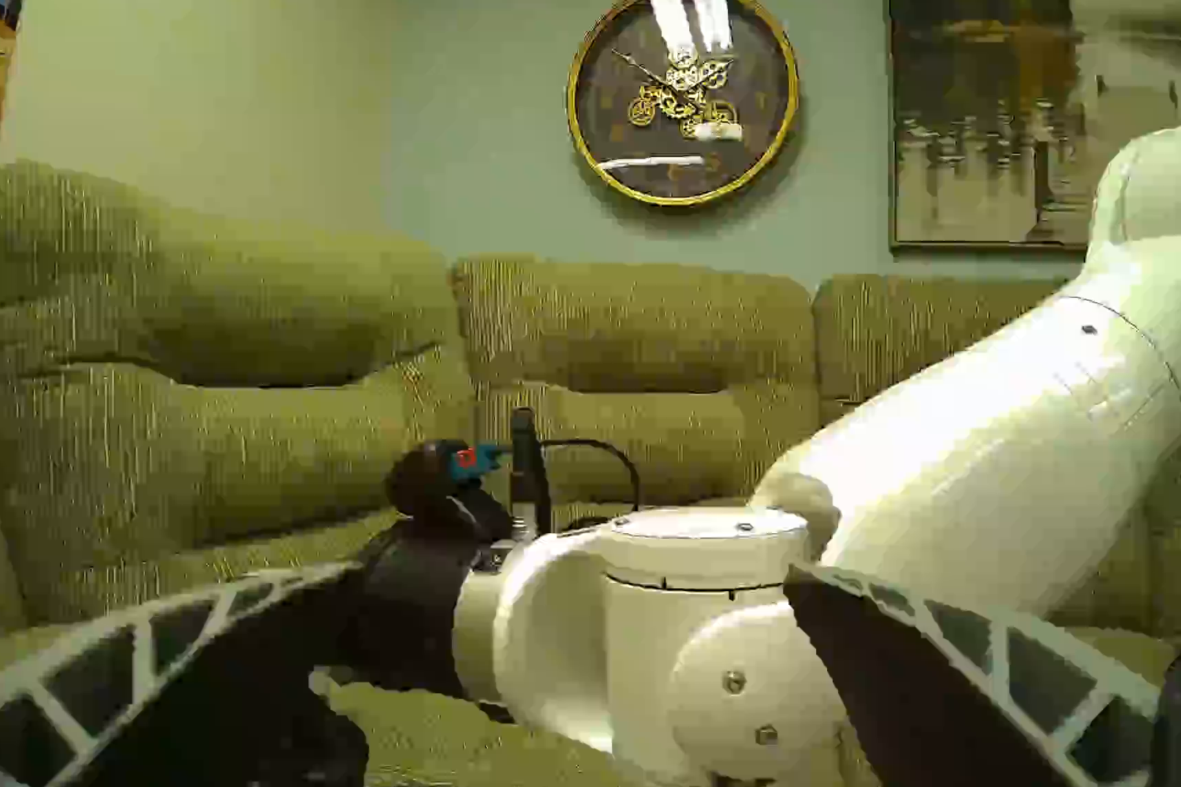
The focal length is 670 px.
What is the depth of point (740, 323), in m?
1.288
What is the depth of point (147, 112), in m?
1.200
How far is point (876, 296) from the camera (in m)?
1.282
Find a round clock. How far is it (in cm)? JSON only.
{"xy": [686, 78], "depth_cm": 169.0}
